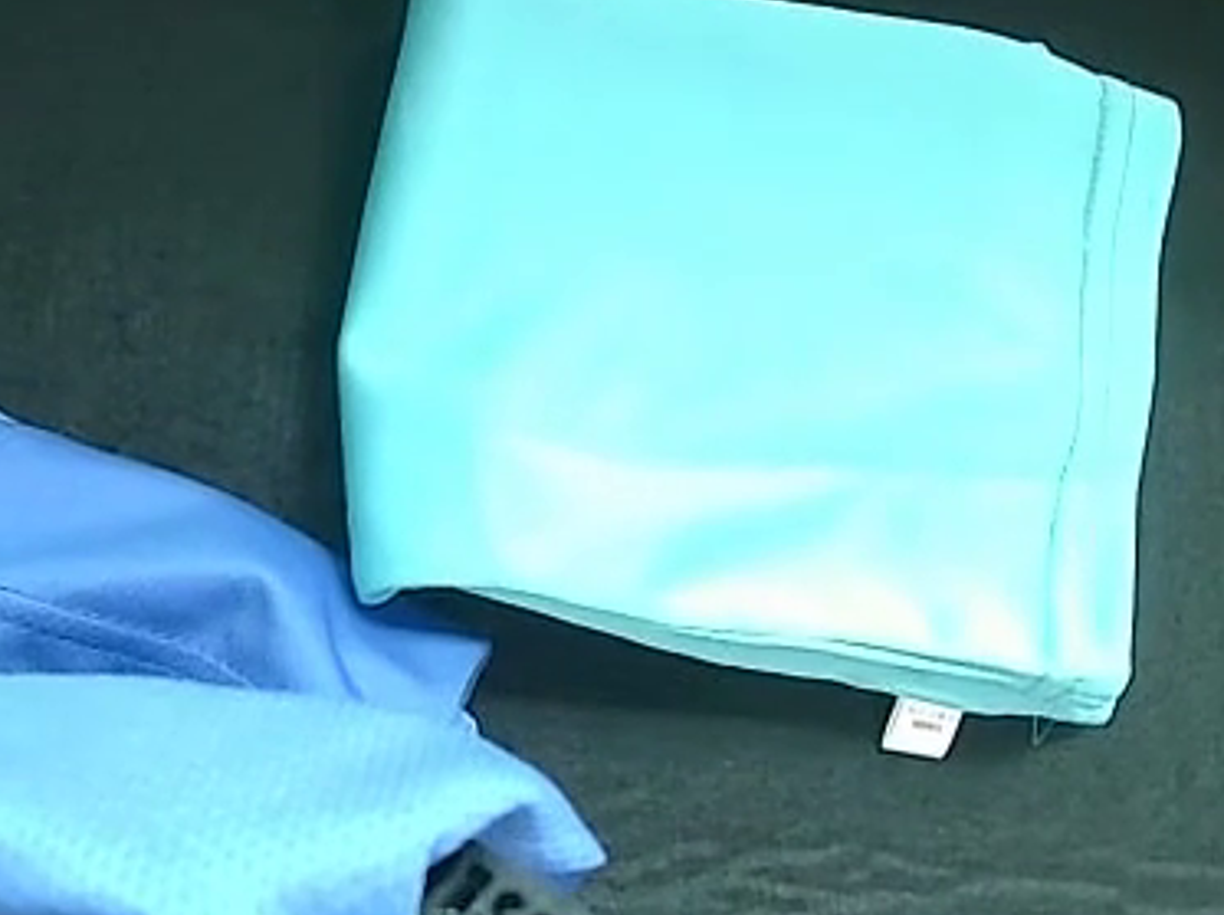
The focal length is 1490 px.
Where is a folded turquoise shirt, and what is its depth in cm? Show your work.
Location: (762, 309)
Opposite edges: (354, 254), (1151, 401)
Span in the image = √((1151 - 354)² + (401 - 254)²) = 810 px
True span ≈ 17.2 cm
Depth = focal length · true span / span in the image = 1490 · 17.2 / 810 = 31.6 cm
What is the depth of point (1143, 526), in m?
0.340
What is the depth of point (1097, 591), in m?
0.308
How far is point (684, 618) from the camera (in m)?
0.286
